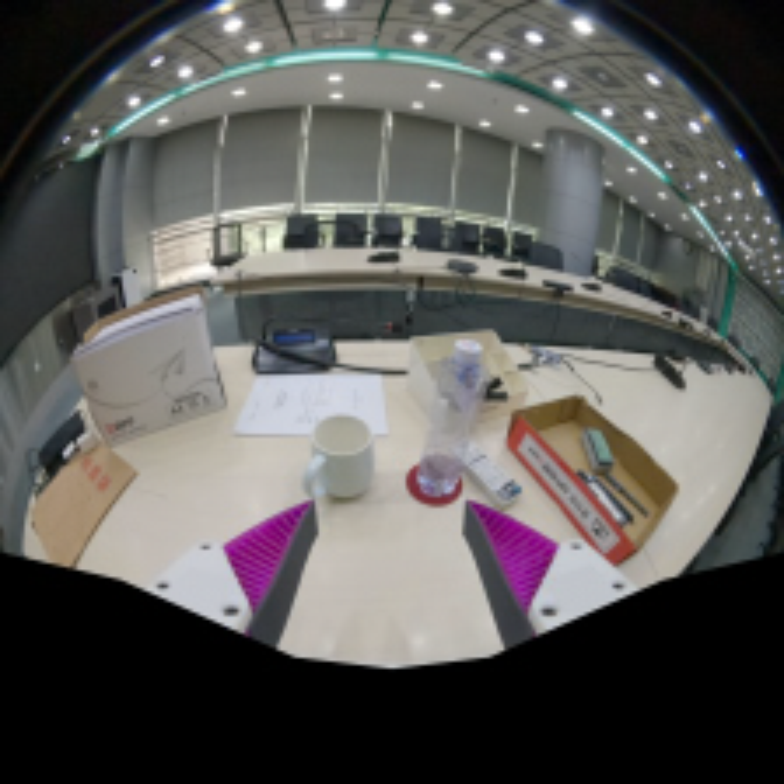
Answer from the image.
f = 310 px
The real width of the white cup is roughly 78 millimeters.
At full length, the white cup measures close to 110 millimeters.
